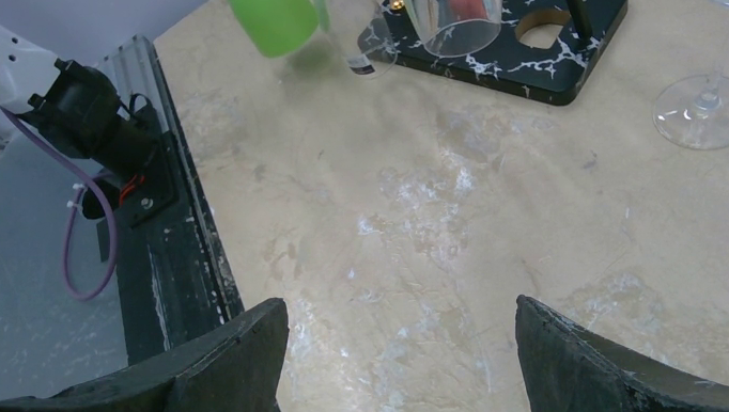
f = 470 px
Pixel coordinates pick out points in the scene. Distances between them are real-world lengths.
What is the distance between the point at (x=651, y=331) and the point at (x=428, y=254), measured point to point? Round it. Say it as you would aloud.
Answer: Seven inches
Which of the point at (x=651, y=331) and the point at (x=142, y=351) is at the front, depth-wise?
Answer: The point at (x=651, y=331)
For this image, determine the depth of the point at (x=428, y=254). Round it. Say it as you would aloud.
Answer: Sixteen inches
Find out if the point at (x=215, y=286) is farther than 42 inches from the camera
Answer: No
